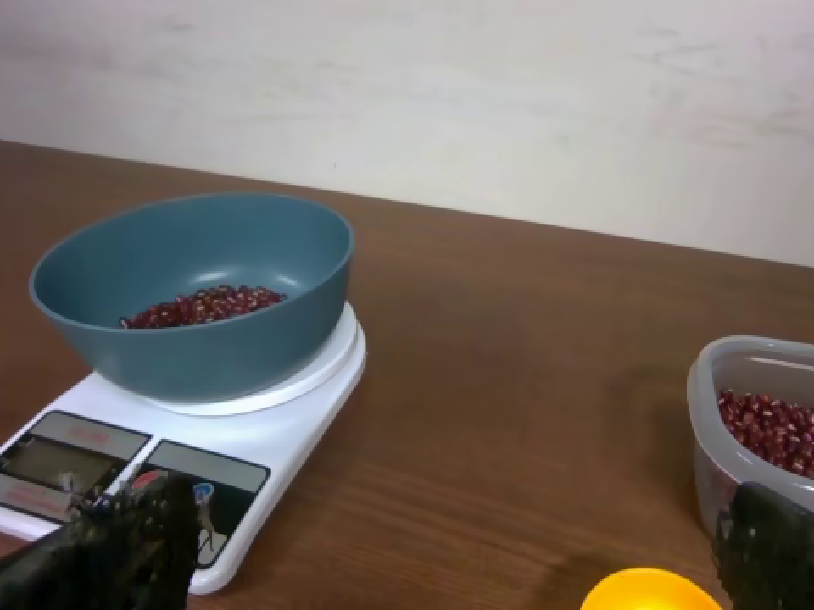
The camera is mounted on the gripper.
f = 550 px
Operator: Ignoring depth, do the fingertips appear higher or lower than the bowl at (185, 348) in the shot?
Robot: lower
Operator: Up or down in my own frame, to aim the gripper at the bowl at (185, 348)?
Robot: down
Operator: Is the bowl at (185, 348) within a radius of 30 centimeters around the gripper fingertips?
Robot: yes
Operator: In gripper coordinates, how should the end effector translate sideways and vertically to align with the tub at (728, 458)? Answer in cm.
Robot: right by 11.4 centimeters, down by 9.1 centimeters
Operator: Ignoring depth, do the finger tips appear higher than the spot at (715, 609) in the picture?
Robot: yes
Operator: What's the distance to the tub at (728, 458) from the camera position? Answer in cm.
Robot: about 24.1 centimeters
